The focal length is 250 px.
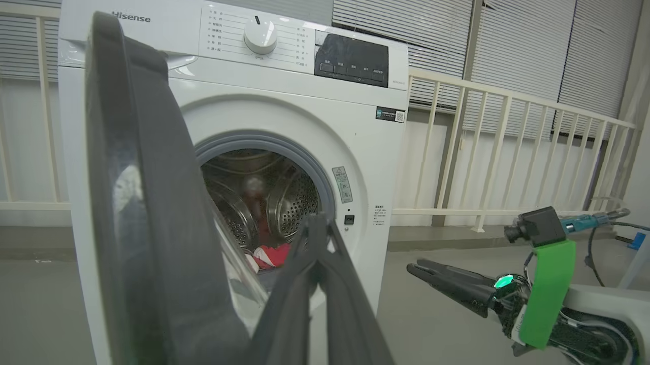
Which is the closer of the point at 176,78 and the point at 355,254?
the point at 176,78

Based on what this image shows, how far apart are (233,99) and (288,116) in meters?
0.09

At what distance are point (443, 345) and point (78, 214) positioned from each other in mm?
963

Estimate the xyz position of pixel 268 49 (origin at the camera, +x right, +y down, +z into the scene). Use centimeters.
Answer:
(-8.9, -20.7, 40.7)

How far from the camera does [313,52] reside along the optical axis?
43.8 cm

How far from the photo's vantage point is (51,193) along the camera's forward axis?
2.859 feet

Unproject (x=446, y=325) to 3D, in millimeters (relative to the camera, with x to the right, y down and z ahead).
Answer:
(435, 526, 860)

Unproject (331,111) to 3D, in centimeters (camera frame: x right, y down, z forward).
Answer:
(1.6, -11.9, 45.8)

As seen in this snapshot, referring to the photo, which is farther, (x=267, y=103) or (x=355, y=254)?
(x=355, y=254)

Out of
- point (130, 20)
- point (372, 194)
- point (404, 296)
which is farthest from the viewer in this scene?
point (404, 296)

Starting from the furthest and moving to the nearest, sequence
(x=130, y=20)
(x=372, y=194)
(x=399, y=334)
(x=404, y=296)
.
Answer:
(x=404, y=296)
(x=399, y=334)
(x=372, y=194)
(x=130, y=20)

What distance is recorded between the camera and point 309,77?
0.44m

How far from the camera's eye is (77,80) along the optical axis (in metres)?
0.33

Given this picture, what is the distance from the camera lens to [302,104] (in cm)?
44.0

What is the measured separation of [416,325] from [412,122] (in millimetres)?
995

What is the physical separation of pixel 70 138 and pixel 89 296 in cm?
24.8

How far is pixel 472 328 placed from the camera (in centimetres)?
84.6

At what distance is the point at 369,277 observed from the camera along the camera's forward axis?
543mm

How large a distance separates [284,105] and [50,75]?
925 millimetres

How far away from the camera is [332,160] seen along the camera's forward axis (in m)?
0.48

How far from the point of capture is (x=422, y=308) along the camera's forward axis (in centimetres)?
94.3

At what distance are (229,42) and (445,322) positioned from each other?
3.470ft

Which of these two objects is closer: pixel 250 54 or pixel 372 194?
pixel 250 54
